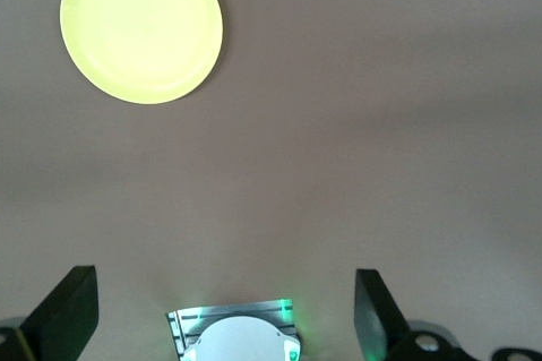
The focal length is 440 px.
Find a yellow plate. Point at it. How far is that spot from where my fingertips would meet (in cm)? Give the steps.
Where the fingertips would meet: at (230, 280), depth ≈ 16.4 cm
Yellow plate: at (139, 8), depth ≈ 50.3 cm
Ahead = object depth - fingertip depth = 50.3 - 16.4 = 33.9 cm
Right of the fingertips ≈ -12.7 cm
Down from the fingertips ≈ -18.9 cm
Distance = sqrt(ahead^2 + right^2 + down^2) = sqrt(33.9^2 + (-12.7)^2 + (-18.9)^2) = 40.8 cm
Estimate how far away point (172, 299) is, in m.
0.672
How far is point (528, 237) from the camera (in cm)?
64.1
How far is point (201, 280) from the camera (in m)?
0.659
